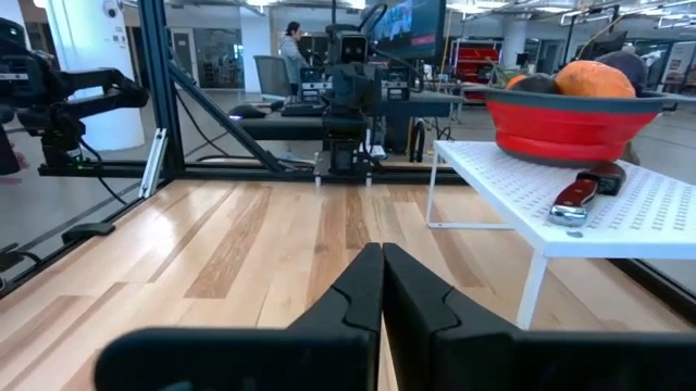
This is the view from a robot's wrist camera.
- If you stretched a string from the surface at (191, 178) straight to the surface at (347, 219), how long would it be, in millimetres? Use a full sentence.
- A straight line from the surface at (191, 178) to the surface at (347, 219) would be 383 millimetres long.
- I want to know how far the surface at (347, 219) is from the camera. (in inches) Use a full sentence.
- Seen from the camera, the surface at (347, 219) lies at a depth of 22.9 inches.
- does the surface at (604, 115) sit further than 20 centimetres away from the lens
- yep
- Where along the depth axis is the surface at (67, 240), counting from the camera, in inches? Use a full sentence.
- The surface at (67, 240) sits 19.3 inches from the camera.
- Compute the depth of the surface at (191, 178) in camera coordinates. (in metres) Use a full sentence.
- The depth of the surface at (191, 178) is 0.754 metres.
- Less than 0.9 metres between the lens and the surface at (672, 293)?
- yep
